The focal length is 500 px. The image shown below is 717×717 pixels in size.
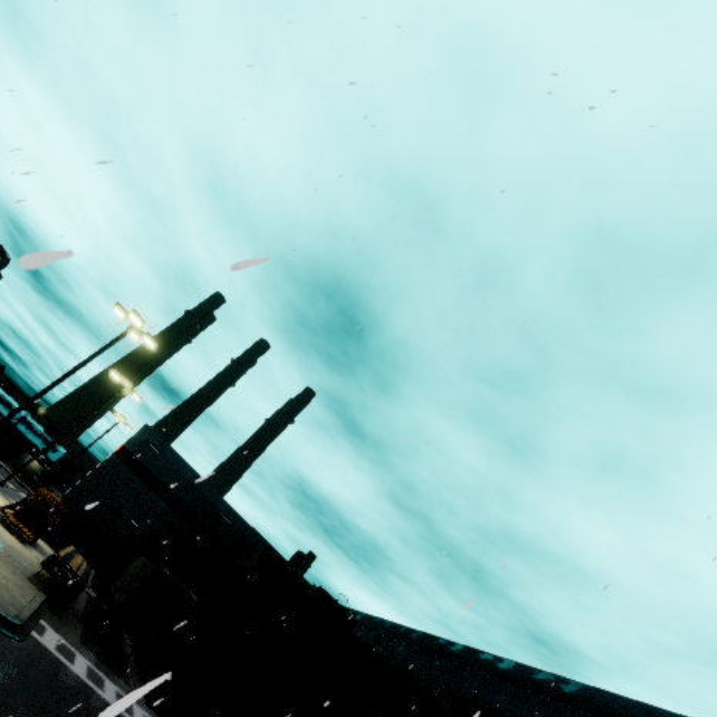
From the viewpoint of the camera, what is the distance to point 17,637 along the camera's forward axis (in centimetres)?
1397

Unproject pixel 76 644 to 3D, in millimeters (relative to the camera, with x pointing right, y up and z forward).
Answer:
(-11074, -11312, 19063)

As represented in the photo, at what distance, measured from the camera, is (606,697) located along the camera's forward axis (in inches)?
742

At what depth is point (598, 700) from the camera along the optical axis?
18971mm

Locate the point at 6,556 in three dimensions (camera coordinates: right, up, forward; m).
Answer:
(-15.21, -8.64, 21.11)

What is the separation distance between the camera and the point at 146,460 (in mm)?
40544

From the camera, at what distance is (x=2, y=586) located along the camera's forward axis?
1637cm

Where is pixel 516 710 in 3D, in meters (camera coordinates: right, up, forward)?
(6.99, -15.65, 21.46)

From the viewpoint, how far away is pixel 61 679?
14.1m

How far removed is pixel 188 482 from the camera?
41.4 metres

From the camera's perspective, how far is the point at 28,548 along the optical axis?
2744cm

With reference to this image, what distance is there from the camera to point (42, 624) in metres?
17.6
